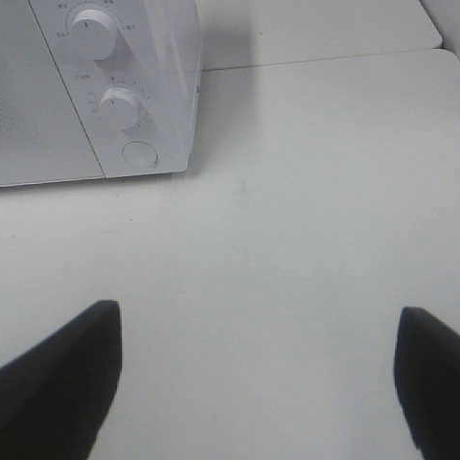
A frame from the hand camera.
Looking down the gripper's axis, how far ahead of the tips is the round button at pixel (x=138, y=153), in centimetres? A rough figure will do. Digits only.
39
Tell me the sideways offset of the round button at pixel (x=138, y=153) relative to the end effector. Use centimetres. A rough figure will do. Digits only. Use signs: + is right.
-12
